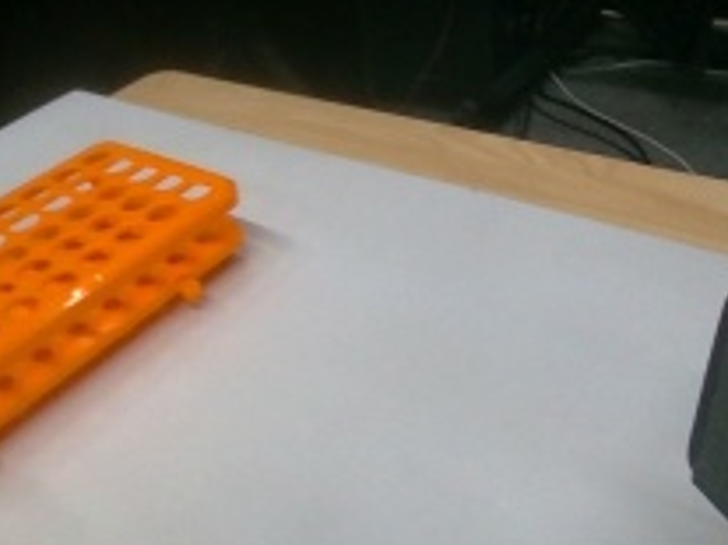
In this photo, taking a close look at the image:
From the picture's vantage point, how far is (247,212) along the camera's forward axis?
467mm

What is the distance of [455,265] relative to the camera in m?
0.405

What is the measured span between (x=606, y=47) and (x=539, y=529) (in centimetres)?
202.4

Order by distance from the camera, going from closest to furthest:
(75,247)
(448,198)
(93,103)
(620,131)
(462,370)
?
(462,370) → (75,247) → (448,198) → (93,103) → (620,131)

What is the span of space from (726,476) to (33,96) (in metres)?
1.383

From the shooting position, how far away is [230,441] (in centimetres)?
32.2

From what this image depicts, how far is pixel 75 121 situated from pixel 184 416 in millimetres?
369

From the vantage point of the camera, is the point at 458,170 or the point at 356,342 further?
the point at 458,170

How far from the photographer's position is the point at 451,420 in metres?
0.323

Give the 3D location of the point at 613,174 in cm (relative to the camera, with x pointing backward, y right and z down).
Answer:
(-49.6, 15.0, -6.0)

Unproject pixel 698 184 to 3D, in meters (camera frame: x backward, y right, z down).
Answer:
(-0.477, 0.191, -0.051)

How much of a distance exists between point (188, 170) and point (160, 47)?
49.90 inches

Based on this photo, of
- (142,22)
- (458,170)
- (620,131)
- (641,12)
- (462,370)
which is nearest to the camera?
(462,370)

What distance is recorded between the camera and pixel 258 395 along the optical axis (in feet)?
1.122

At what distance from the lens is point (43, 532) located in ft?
0.953

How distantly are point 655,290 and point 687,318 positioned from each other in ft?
0.073

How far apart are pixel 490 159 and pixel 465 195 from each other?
79mm

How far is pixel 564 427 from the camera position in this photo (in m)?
0.315

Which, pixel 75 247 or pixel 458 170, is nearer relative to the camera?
pixel 75 247

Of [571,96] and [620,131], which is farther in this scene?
[571,96]

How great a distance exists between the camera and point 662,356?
0.342 meters

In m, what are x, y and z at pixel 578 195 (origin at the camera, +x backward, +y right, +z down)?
(-0.482, 0.126, -0.046)

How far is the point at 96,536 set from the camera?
0.942 feet
